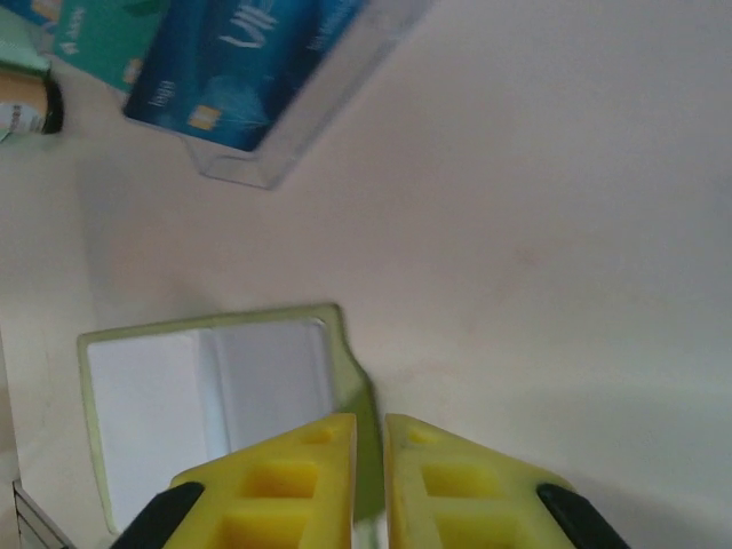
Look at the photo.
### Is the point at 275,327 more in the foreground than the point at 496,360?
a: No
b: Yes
a

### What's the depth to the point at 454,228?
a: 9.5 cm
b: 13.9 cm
b

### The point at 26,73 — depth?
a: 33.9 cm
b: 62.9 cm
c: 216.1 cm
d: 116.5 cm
a

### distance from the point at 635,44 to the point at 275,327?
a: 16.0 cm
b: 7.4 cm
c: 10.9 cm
a

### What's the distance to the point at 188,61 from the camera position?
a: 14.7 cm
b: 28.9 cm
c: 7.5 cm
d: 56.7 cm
a

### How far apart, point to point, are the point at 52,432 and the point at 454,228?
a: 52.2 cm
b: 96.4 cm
a

